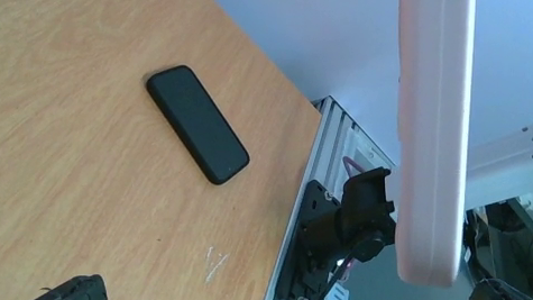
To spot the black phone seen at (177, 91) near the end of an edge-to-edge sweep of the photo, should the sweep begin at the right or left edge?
right
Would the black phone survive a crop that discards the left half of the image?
no
